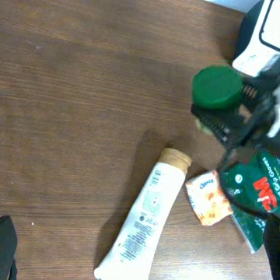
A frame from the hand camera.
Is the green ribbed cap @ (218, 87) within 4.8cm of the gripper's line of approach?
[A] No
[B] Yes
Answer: [A] No
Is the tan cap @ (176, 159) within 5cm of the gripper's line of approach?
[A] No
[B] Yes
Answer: [A] No
